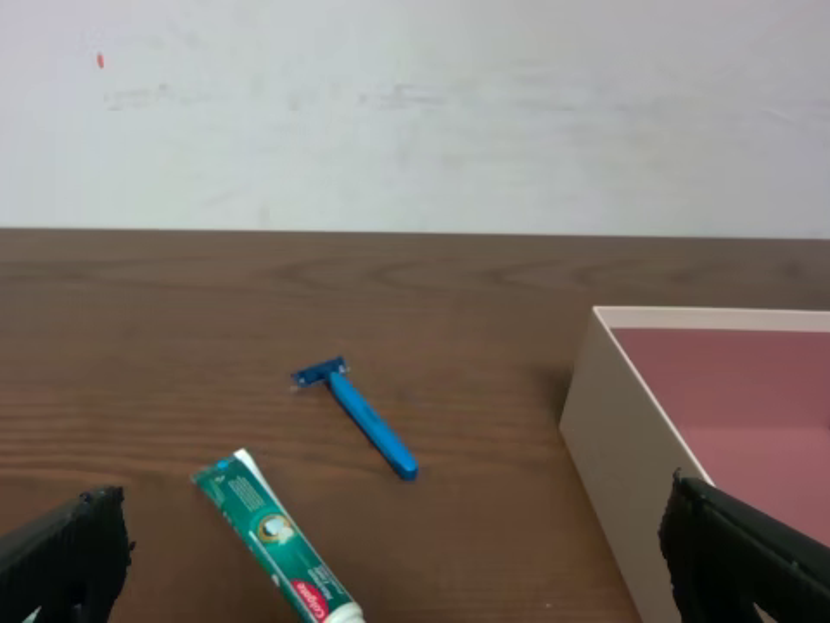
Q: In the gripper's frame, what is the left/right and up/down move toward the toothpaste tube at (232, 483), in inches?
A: 3.1 to the left / 5.5 down
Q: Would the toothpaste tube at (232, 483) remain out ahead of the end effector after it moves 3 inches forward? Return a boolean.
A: true
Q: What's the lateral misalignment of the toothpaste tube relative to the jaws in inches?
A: 3.1 to the left
